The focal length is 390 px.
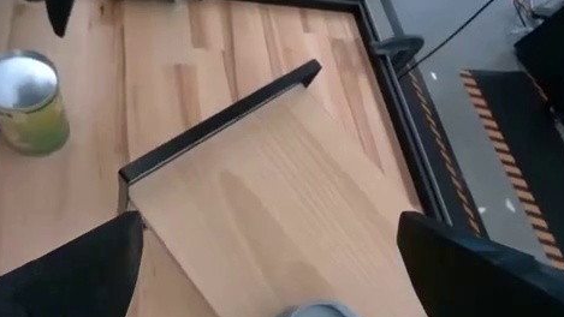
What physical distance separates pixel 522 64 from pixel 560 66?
220 millimetres

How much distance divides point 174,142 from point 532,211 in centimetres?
204.0

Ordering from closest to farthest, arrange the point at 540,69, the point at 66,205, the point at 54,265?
the point at 54,265 < the point at 66,205 < the point at 540,69

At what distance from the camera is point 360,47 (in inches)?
26.28

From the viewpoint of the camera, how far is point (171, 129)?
472 millimetres

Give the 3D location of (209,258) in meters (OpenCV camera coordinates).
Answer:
(-0.052, 0.072, 0.276)

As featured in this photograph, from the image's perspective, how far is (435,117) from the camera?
1956 mm

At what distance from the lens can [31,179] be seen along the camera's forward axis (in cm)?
38.6

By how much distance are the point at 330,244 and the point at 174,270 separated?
0.18 m

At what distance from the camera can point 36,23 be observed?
0.47m

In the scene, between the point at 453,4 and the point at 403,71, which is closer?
the point at 403,71

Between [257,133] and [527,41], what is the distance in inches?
101.15

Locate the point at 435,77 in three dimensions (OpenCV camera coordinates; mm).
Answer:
(784, -419, 2098)

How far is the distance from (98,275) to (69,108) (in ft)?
1.40

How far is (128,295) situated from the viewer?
0.09 m

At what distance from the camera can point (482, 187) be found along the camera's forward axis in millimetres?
1853

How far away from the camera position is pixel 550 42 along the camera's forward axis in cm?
226.8

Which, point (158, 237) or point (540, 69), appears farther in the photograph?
point (540, 69)

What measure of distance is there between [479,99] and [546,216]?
644 millimetres

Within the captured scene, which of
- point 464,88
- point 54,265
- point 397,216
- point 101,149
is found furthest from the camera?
point 464,88

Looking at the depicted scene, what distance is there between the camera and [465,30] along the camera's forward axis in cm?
239.5

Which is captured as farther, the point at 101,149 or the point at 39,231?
the point at 101,149

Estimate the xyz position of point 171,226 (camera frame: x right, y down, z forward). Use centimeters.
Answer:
(-8.1, 4.9, 27.5)
